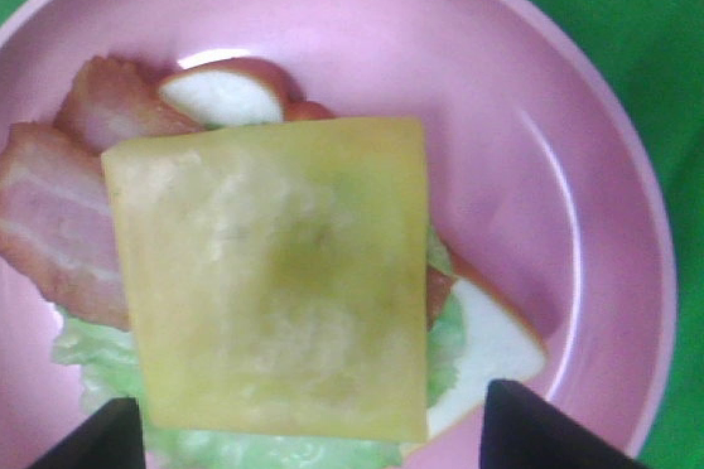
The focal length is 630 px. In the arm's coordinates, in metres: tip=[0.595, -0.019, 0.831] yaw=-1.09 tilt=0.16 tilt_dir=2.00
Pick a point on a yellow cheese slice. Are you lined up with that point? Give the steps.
Yellow cheese slice: pixel (269, 276)
Going straight down, the gripper lands at: (323, 336)
Gap right in the image ≈ -0.015 m
Gap up in the image ≈ 0.015 m
Image right, in the arm's axes = (cos(yaw), sin(yaw)) = (cos(-1.09), sin(-1.09)) = (0.462, -0.887)
Image up, in the arm's axes = (-sin(yaw), cos(yaw)) = (0.887, 0.462)
Move = gap right × image right + gap up × image up = -0.015 × (0.462, -0.887) + 0.015 × (0.887, 0.462) = (0.006, 0.020) m
Target = tip + move = (0.595, -0.019) + (0.006, 0.020) = (0.601, 0.001) m
Length of the move = √(0.006² + 0.020²) = 0.021 m
Lined up (within 0.02 m)? 0.021 ≥ 0.02, so no
